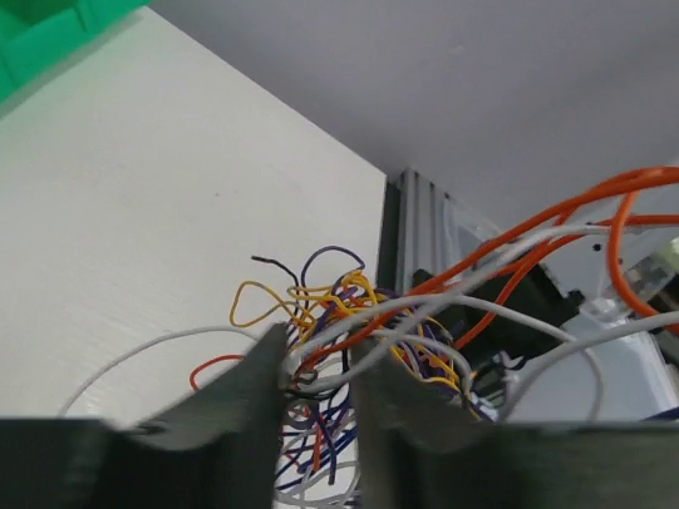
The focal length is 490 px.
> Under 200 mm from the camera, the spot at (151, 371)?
No.
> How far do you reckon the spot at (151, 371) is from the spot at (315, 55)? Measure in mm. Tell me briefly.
Somewhere around 468 mm.
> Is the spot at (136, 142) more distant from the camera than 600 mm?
No.
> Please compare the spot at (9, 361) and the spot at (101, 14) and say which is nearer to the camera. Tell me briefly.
The spot at (9, 361), I think.
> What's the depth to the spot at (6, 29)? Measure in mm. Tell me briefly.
406 mm.
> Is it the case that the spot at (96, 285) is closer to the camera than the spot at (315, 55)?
Yes.
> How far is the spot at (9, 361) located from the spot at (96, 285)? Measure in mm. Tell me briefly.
About 74 mm.
